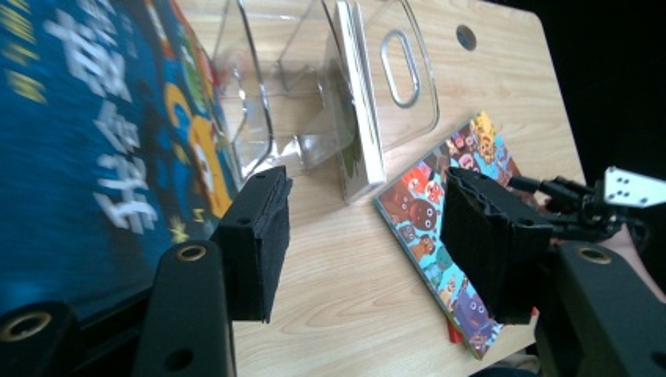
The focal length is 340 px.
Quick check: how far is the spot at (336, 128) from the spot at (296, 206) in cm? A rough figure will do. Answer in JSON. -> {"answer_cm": 11}
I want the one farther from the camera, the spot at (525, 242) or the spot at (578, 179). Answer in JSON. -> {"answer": "spot at (578, 179)"}
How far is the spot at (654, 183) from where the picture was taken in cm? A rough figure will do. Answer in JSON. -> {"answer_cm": 40}
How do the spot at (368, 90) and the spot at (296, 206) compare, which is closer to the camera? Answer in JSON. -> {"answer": "spot at (368, 90)"}
